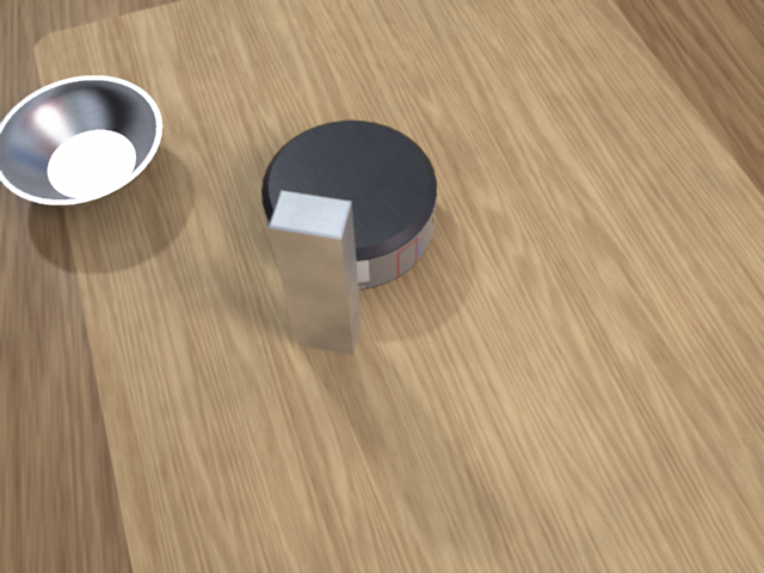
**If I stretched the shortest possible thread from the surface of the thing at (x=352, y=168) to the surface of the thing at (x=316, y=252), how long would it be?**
0.6 in

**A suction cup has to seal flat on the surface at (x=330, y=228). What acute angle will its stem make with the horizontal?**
88°

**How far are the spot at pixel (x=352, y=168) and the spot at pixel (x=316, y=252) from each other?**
3.8 in

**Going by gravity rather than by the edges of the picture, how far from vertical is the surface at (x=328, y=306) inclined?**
0°

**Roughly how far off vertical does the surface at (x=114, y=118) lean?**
47°

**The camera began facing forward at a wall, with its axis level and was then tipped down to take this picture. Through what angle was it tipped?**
60°

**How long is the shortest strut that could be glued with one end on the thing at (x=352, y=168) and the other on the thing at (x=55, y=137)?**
2.3 in

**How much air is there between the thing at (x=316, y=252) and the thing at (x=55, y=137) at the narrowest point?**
4.2 in

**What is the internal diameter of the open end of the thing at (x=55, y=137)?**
3.2 in

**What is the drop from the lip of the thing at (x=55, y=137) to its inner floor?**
0.8 in

